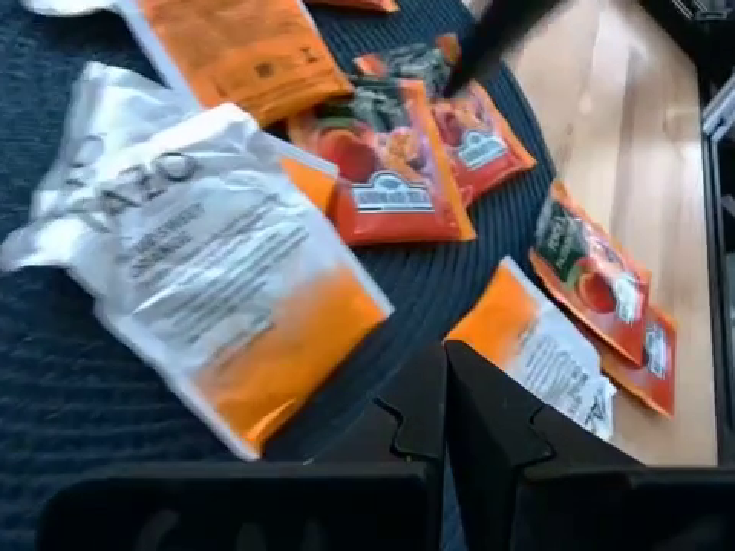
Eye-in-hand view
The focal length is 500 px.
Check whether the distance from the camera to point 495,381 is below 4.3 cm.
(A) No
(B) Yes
(A) No
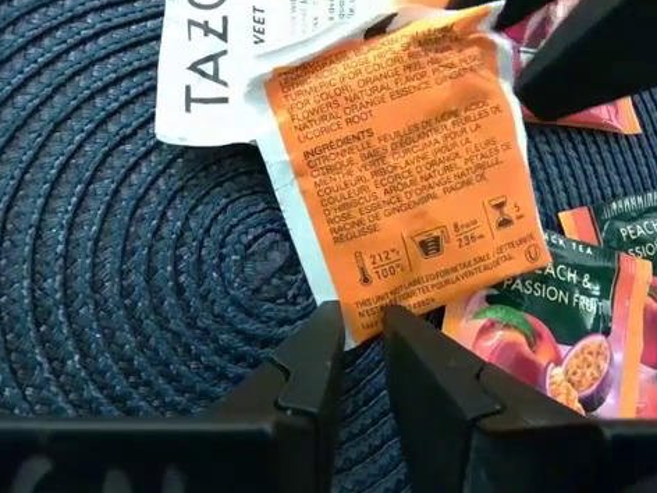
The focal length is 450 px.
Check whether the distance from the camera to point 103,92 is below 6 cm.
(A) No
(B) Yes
(A) No
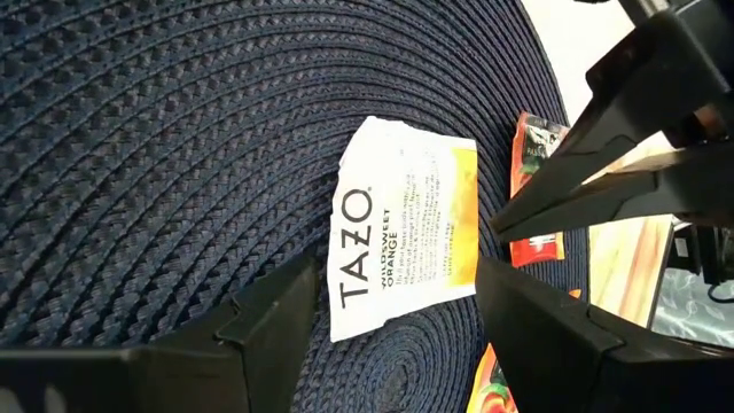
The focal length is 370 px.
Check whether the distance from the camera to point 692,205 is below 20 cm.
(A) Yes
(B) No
(A) Yes
